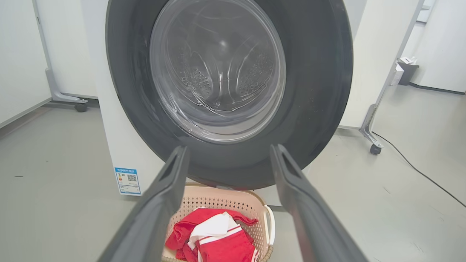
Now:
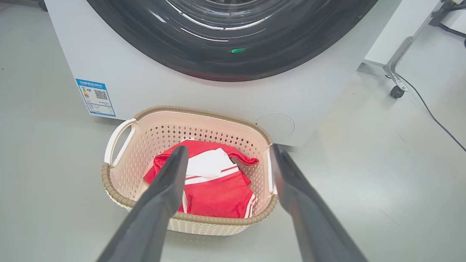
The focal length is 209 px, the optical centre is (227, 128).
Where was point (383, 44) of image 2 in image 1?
[352, 112]
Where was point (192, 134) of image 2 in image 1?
[202, 203]
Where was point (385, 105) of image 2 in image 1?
[368, 162]
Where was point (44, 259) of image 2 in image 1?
out of view
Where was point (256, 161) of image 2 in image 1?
[256, 221]
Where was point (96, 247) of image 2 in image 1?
out of view
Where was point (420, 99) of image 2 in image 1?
[398, 152]
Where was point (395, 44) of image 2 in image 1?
[362, 110]
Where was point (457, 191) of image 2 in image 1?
[449, 234]
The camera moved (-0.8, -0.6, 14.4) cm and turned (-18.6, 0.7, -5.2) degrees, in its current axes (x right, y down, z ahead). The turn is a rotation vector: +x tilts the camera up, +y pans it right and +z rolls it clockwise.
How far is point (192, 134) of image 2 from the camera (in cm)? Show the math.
Match in image 1: (202, 203)
Lens distortion: small
Corrected for the turn = (202, 203) rotated by (18.6, -0.7, 5.2) degrees = (198, 130)
Shift in x = 198 - 192 = 6 px, too small to triangulate
Estimated depth ≈ 42.4 cm
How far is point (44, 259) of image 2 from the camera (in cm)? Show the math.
Match in image 1: out of view, so can't triangulate
Estimated depth ≈ 29.0 cm
